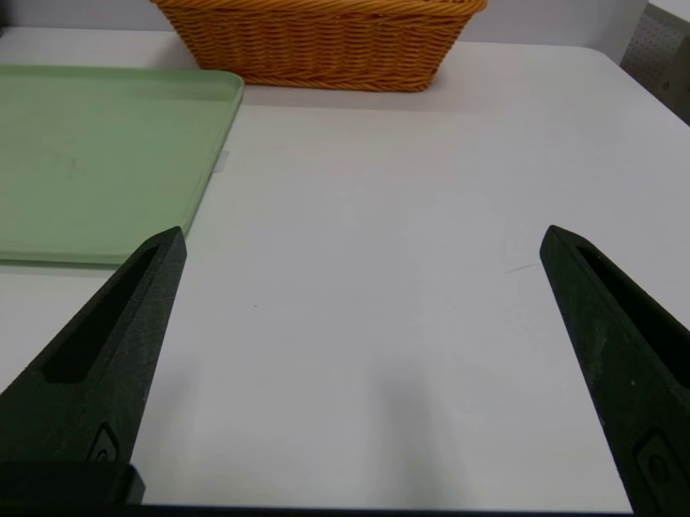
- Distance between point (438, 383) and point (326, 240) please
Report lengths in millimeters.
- 111 mm
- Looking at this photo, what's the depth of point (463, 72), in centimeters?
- 50.0 cm
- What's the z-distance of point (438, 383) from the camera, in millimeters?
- 213 mm
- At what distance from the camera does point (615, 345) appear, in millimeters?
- 88 mm
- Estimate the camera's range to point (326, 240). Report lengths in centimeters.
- 28.4 cm
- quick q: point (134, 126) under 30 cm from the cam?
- nope
